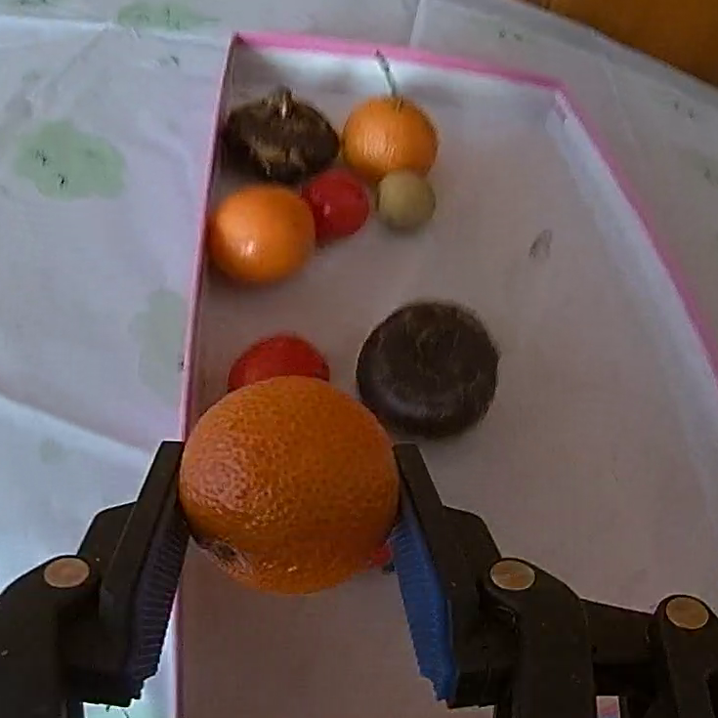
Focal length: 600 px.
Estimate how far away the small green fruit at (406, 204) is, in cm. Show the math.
Real span ≈ 2.3 cm
Edges: (406, 172), (406, 232)
Apparent span = 232 − 172 = 60 px
Distance = focal length × real span ÷ apparent span = 600 × 2.3 ÷ 60 = 23.0 cm
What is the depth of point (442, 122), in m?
0.295
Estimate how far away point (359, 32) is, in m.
0.364
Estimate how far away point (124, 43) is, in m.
0.320
